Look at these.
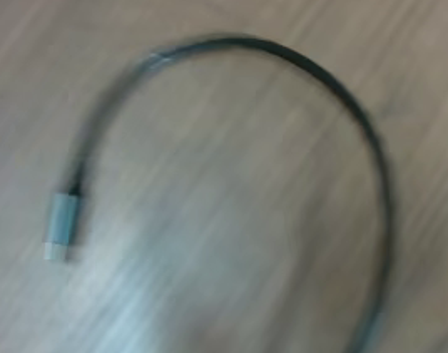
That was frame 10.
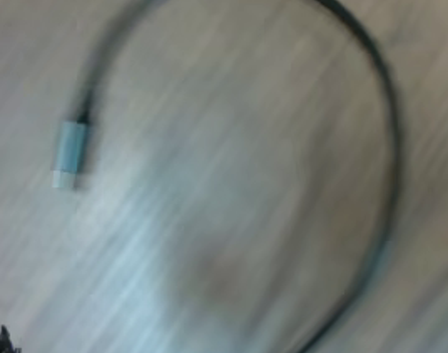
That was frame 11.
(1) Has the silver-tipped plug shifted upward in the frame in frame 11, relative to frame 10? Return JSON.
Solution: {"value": "yes"}
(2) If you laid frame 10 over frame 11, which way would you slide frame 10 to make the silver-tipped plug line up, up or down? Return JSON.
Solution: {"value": "up"}
